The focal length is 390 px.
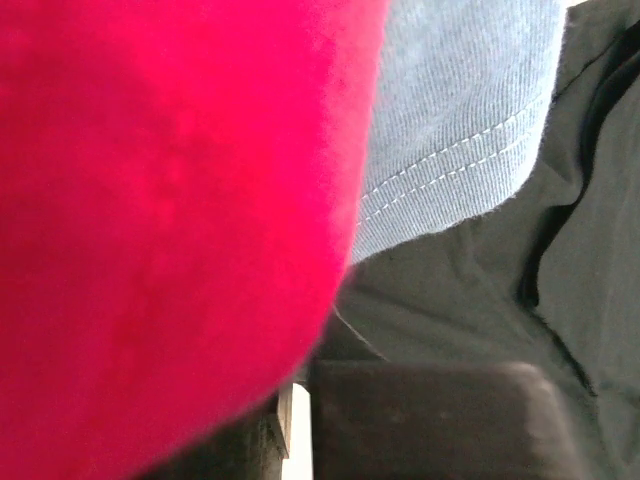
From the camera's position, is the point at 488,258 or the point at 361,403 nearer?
the point at 361,403

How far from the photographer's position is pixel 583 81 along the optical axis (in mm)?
218

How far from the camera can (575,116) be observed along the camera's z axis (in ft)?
0.72

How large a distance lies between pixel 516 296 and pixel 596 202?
0.268 feet

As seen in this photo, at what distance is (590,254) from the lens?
250 mm

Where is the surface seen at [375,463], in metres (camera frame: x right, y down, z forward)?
(0.004, 0.016, 0.029)

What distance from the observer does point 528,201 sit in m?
0.21

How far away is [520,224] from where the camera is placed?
21.4 cm

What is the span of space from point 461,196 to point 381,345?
0.12m

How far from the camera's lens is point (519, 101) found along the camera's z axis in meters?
0.07

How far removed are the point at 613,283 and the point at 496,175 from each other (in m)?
0.27

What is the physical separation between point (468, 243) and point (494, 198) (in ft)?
0.43

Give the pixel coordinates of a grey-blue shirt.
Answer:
(460,111)

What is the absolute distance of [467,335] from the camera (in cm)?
21.1

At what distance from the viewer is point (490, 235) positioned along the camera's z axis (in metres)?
0.21

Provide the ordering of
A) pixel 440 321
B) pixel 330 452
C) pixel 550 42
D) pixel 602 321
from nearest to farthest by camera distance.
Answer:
pixel 330 452
pixel 550 42
pixel 440 321
pixel 602 321

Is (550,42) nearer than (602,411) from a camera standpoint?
Yes

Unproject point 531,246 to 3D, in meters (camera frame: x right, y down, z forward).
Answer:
(0.119, 0.001, 0.222)
